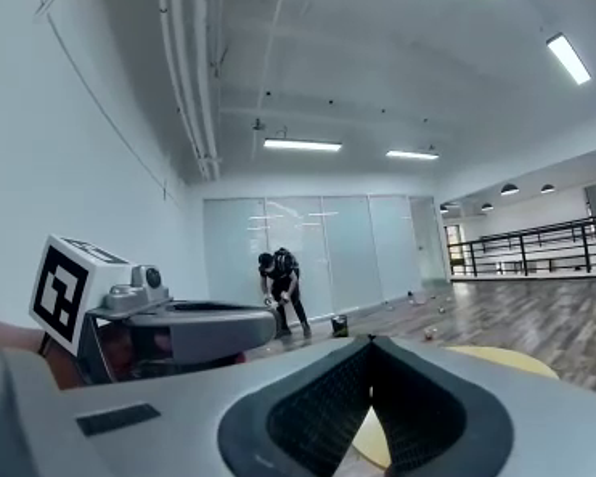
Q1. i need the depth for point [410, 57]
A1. Maybe 2.580 meters.

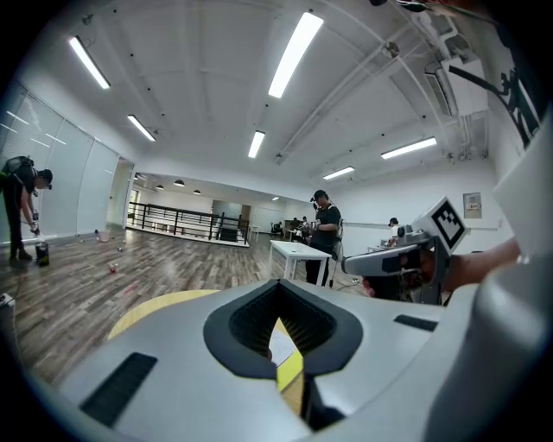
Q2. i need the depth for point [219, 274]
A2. Maybe 2.054 meters.

